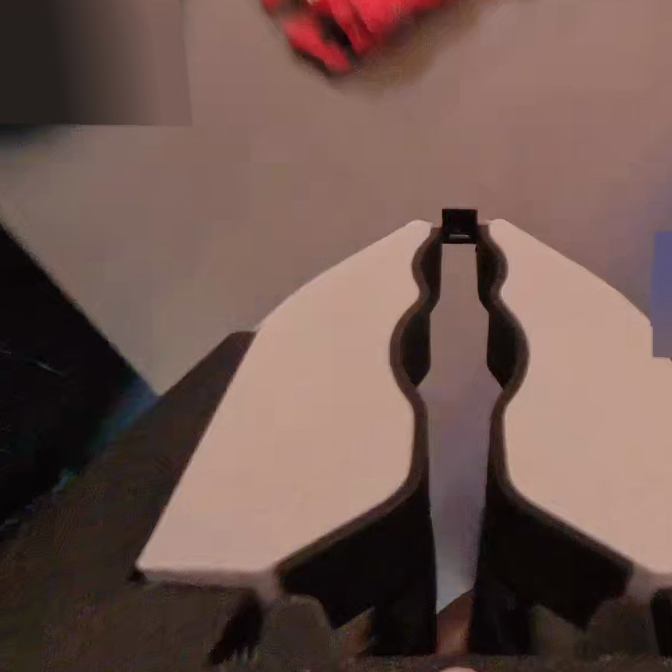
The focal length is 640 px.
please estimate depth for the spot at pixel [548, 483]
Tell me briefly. The spot at pixel [548, 483] sits about 7.1 centimeters away.
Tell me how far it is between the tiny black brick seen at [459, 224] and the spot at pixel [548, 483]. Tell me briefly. My estimate is 8.2 centimeters.
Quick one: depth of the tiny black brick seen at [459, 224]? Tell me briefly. 14.1 centimeters or so.
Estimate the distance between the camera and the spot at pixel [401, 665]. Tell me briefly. It's about 5.6 centimeters away.
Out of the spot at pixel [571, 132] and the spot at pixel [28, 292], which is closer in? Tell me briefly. That's the spot at pixel [571, 132].
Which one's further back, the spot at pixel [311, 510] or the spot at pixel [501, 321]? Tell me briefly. The spot at pixel [501, 321] is farther.
